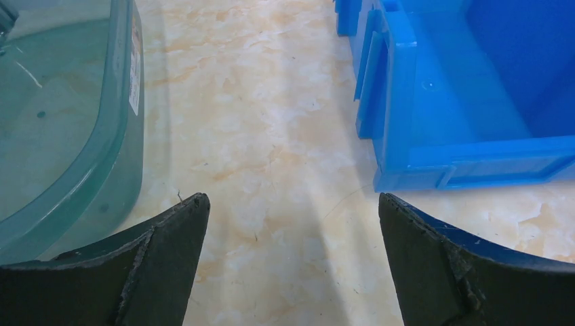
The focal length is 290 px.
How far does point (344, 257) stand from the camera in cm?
19.6

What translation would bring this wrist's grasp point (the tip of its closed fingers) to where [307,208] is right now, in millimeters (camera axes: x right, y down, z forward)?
(11, 14, 66)

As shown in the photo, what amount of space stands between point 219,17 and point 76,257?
344 mm

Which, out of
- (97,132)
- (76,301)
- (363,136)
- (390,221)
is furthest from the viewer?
(363,136)

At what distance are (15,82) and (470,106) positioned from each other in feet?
1.49

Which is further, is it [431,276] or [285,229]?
[285,229]

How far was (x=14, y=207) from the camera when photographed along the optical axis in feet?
0.76

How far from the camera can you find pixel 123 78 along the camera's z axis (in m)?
0.18

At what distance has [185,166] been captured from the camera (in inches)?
9.50

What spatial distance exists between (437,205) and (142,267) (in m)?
0.19

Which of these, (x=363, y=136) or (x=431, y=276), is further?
(x=363, y=136)

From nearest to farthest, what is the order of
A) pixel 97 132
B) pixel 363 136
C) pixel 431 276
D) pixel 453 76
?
pixel 431 276 → pixel 97 132 → pixel 363 136 → pixel 453 76

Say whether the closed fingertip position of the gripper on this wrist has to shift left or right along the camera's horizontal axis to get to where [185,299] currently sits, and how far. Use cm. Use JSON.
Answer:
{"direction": "left", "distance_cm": 4.4}

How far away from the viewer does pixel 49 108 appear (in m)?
0.28

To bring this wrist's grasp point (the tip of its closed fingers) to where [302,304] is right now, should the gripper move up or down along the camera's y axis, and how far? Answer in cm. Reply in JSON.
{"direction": "down", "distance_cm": 6.9}

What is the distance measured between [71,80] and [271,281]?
0.30 meters

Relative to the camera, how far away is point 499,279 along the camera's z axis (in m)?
0.06

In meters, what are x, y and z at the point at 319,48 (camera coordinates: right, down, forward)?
(0.029, -0.120, 0.307)

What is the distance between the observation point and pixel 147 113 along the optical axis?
27.3 cm

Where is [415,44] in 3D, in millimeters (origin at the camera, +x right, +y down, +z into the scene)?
(58, -56, 137)

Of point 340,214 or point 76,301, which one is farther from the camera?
point 340,214

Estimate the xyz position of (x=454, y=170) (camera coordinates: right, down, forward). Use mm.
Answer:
(95, 5, 171)

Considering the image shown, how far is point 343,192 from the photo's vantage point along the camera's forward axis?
22.1 cm

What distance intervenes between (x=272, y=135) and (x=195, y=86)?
10.2 cm

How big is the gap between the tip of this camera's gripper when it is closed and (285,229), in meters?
0.07

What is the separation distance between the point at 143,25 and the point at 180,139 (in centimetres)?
19.1

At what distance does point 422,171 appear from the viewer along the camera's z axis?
170mm
